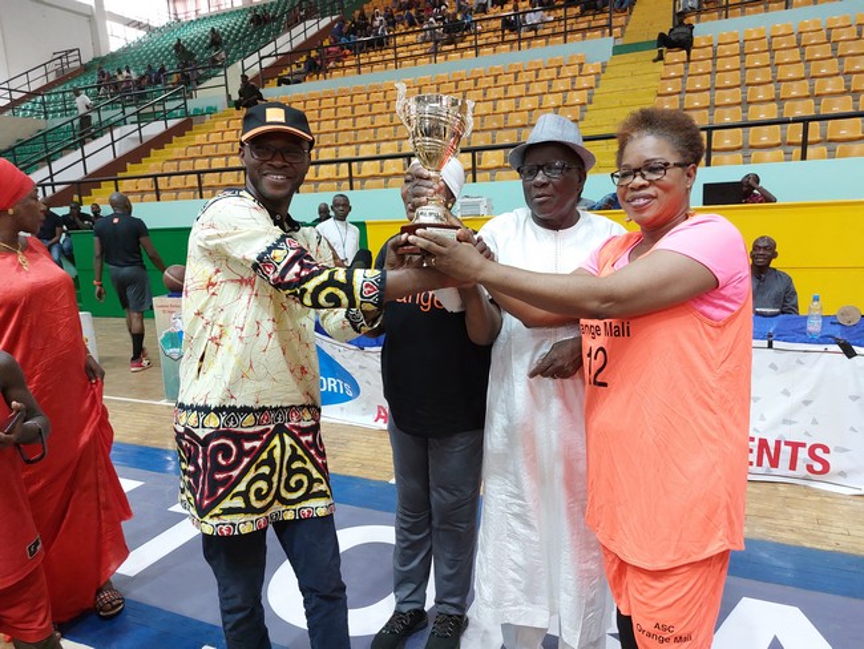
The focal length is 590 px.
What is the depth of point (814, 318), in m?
3.657
